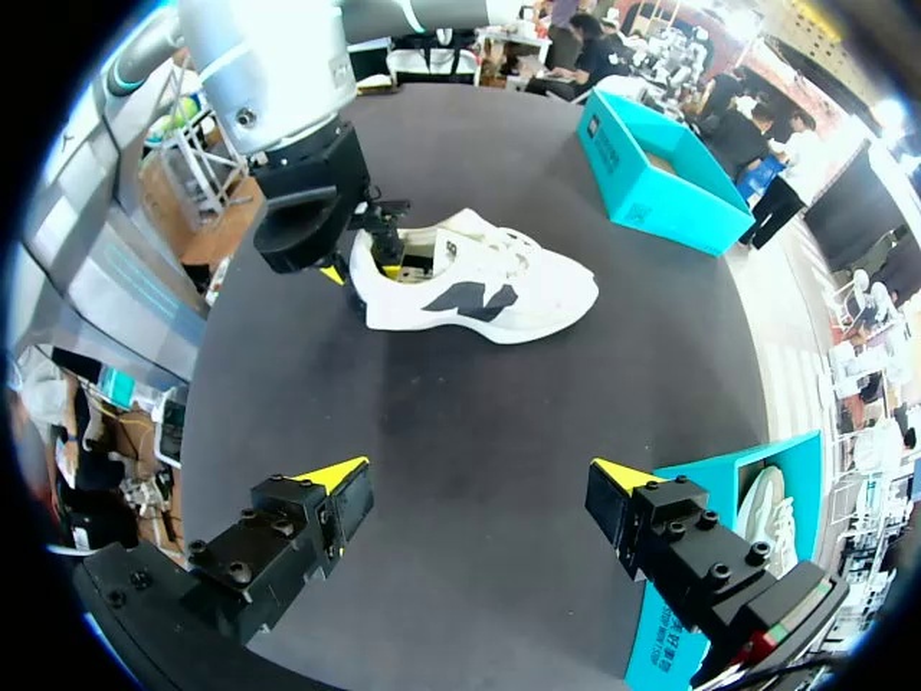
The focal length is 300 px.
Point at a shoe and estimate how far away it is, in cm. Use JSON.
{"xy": [475, 274], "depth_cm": 28.3}
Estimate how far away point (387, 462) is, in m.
0.299
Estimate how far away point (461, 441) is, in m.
0.317
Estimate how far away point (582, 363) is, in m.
0.366
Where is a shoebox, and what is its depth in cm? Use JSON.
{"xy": [664, 186], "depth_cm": 36.4}
